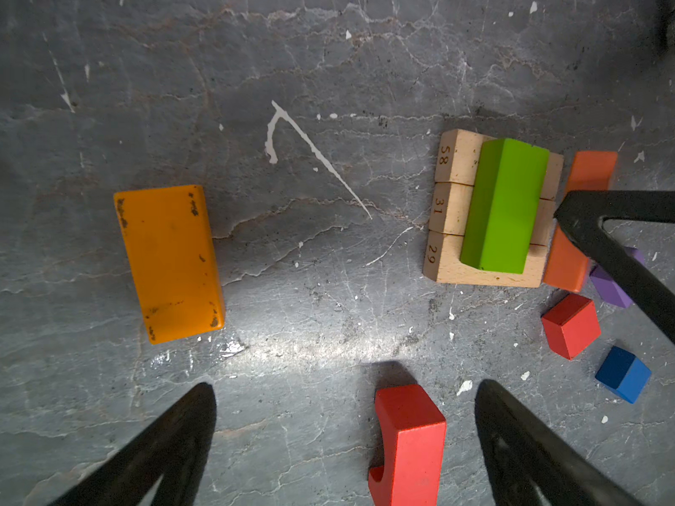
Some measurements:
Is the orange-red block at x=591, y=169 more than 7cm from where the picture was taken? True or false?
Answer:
true
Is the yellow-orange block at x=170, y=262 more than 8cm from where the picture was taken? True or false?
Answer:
true
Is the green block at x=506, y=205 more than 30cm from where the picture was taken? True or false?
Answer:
false
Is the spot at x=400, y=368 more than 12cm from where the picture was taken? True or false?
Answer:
true
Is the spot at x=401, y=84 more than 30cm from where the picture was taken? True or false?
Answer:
false
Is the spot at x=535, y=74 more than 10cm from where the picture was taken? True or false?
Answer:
true
